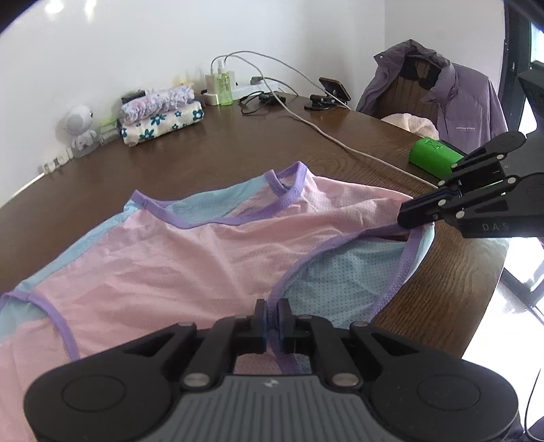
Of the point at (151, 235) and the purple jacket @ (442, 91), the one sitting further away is the purple jacket @ (442, 91).
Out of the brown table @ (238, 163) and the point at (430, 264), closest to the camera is the point at (430, 264).
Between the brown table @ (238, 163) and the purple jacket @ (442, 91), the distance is 72 cm.
